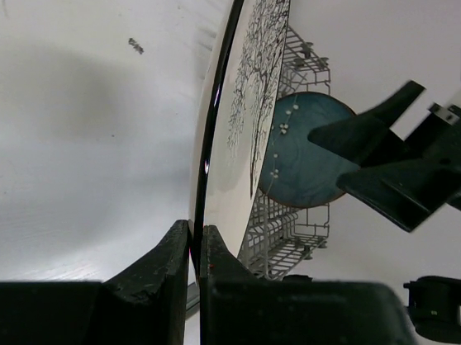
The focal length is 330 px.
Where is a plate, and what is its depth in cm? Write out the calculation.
Position in the image: (300, 175)
Edge pixels: (301, 207), (325, 94)
Apparent span = √((325 - 301)² + (207 - 94)²) = 116 px
True span ≈ 22.0 cm
Distance from the camera = focal length × true span / apparent span = 330 × 22.0 / 116 = 62.6 cm
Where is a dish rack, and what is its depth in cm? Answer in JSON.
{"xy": [283, 235], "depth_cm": 86.9}
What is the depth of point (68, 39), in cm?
36.5
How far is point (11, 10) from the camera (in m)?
0.312
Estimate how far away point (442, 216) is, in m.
0.796
